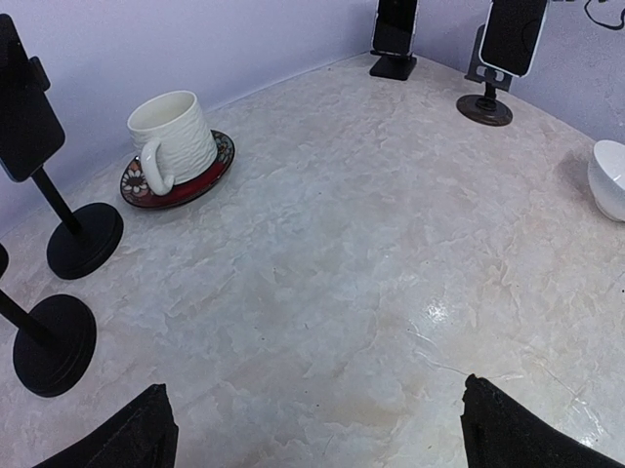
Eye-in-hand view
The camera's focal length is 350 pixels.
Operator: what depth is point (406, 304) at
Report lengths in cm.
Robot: around 28.1 cm
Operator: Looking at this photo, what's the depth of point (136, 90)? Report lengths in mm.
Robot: around 456 mm
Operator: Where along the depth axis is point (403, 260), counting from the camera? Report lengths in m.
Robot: around 0.311 m
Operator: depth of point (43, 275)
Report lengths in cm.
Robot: around 33.4 cm
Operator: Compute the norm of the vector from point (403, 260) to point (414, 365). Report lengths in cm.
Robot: around 10.1 cm
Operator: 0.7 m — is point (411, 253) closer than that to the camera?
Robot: yes
